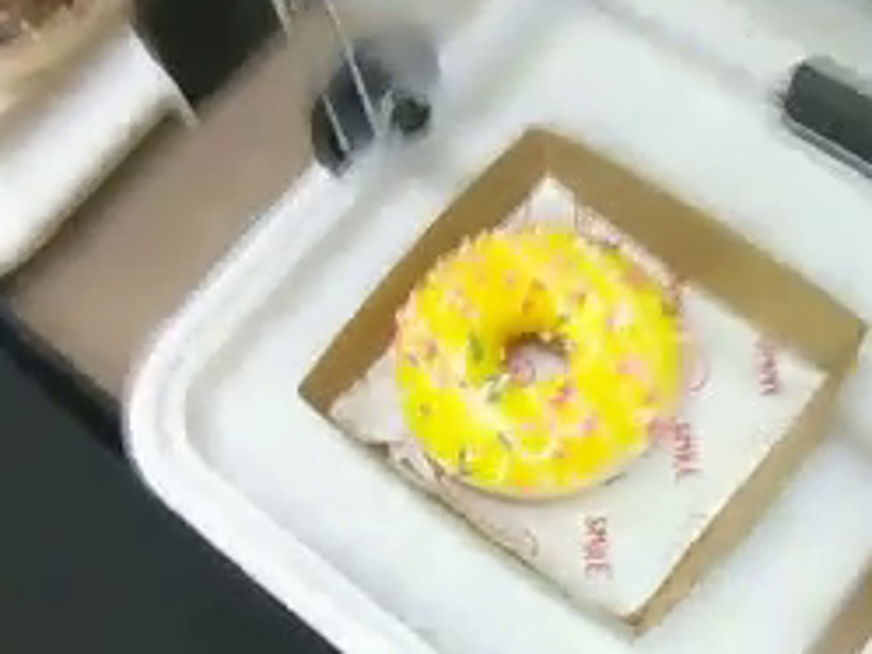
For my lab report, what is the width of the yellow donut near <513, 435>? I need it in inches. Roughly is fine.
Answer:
roughly 4 in
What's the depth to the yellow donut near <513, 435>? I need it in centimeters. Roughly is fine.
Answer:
It's about 40 cm away.
